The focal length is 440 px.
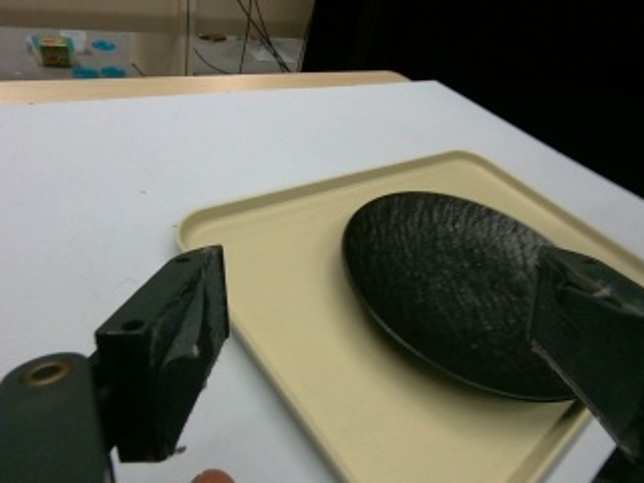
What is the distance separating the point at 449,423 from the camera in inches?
9.55

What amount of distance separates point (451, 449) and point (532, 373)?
74 mm

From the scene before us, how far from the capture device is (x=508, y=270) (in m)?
0.346

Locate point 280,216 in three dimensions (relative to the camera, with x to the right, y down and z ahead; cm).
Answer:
(-3.3, -2.1, 35.6)

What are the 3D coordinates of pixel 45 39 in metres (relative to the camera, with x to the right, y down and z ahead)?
(-1.216, -0.892, 1.959)

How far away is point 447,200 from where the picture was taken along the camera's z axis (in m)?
0.390

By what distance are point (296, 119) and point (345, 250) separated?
25.7 centimetres

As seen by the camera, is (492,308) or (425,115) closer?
(492,308)

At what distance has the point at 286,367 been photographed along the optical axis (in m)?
0.248

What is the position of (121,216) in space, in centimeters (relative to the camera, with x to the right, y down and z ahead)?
(-14.2, -1.8, 31.5)

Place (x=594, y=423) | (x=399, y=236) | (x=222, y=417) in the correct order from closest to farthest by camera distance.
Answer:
(x=222, y=417) → (x=594, y=423) → (x=399, y=236)

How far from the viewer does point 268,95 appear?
546 mm

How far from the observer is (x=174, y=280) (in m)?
0.080

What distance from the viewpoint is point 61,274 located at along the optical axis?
0.866 feet

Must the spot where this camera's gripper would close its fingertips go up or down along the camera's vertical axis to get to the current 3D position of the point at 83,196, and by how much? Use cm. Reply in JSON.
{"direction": "up", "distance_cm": 3.9}

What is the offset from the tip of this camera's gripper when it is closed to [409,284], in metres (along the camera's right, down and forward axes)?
(0.046, 0.024, 0.196)

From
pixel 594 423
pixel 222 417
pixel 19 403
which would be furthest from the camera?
pixel 594 423

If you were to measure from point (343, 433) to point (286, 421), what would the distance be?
0.098 feet

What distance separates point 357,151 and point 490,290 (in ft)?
0.743

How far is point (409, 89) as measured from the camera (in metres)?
0.706

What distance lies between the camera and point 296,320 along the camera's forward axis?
0.275 metres

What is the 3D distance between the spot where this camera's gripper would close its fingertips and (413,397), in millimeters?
167

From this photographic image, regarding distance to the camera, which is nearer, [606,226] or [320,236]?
[320,236]

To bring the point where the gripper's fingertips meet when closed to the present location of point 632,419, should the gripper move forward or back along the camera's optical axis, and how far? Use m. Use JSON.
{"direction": "back", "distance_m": 0.044}

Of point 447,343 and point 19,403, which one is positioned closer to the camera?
point 19,403

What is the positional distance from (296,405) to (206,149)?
0.270 m

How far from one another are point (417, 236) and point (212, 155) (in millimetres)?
201
